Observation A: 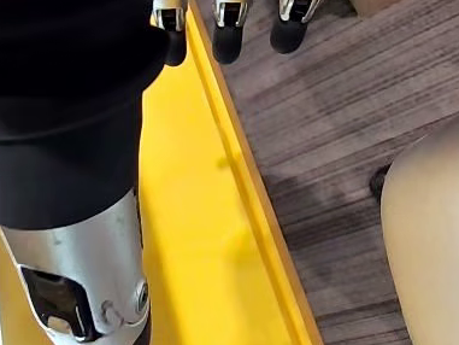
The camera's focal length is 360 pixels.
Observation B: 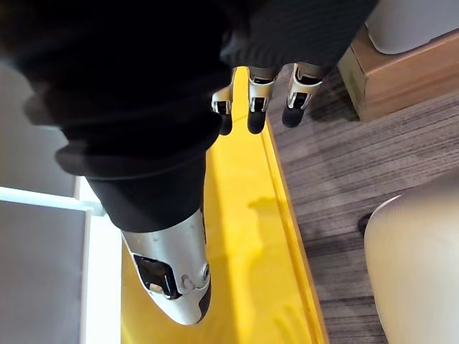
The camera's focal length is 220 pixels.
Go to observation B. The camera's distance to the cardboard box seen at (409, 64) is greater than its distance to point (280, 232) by 6.0 centimeters.
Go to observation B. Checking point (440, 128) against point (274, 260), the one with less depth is point (274, 260).
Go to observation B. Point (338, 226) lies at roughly 55.3 centimeters from the camera.
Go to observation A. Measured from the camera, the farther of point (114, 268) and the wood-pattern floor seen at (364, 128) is the wood-pattern floor seen at (364, 128).
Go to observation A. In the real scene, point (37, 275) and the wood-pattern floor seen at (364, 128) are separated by 60.7 centimeters, point to point.
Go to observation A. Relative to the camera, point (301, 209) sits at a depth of 62.8 centimeters.
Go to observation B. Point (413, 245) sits 12.3 centimeters from the camera.
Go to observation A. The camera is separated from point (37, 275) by 6.2 centimeters.
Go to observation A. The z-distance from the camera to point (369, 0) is 59.7 centimeters.
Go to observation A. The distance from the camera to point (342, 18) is 63.9 centimeters.
